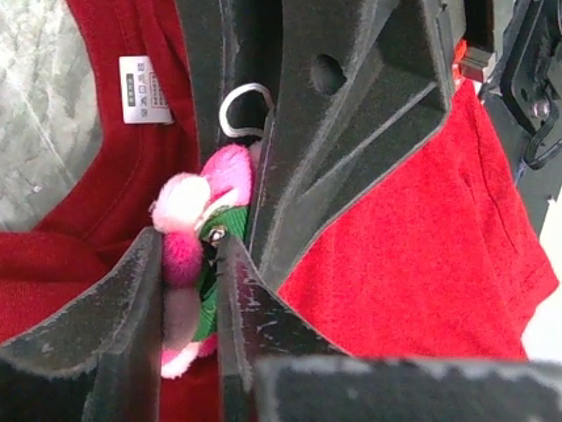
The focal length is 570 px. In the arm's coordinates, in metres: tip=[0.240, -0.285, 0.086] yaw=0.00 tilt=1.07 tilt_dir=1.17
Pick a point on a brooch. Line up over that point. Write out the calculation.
Brooch: at (196, 221)
Where the gripper would land: (97, 234)
Gap right in the image ≈ -0.007 m, ignoring height (the point only appears right of the landing spot because of the viewpoint)
Gap up in the image ≈ 0.006 m
Image right, in the arm's axes = (cos(yaw), sin(yaw)) = (cos(0.00), sin(0.00)) = (1.000, 0.000)
Image up, in the arm's axes = (-sin(yaw), cos(yaw)) = (0.000, 1.000)
Move = gap right · image right + gap up · image up = -0.007 · (1.000, 0.000) + 0.006 · (0.000, 1.000) = (-0.007, 0.006) m
Goal = tip + move = (0.240, -0.285) + (-0.007, 0.006) = (0.233, -0.279) m
Length of the move = √((-0.007)² + 0.006²) = 0.009 m
Lined up to begin with (within 0.02 m)? 0.009 < 0.02, so yes
